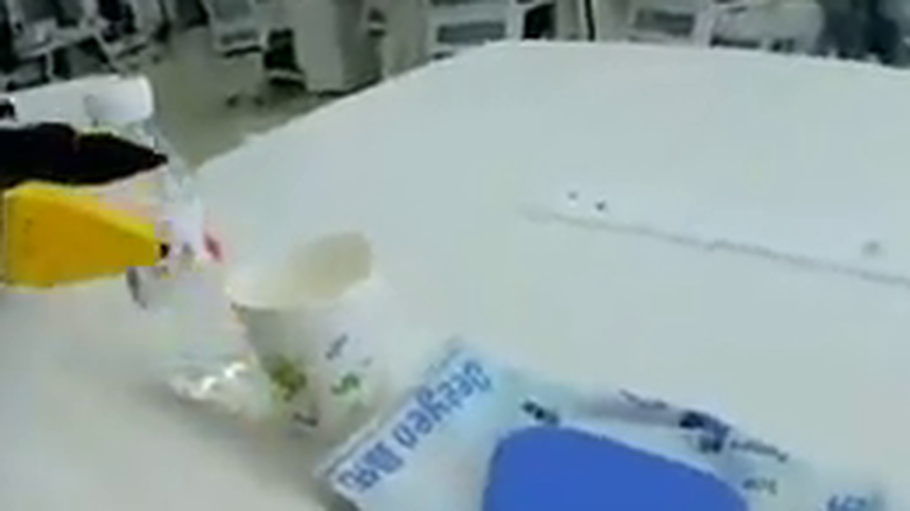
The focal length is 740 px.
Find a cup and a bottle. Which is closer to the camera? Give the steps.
Cup: at (313, 306), depth: about 30.8 cm
Bottle: at (218, 341), depth: about 45.0 cm
Comparison: 30.8 < 45.0
Answer: cup
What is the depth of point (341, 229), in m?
0.572
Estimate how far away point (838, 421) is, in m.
0.304
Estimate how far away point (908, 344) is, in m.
0.341
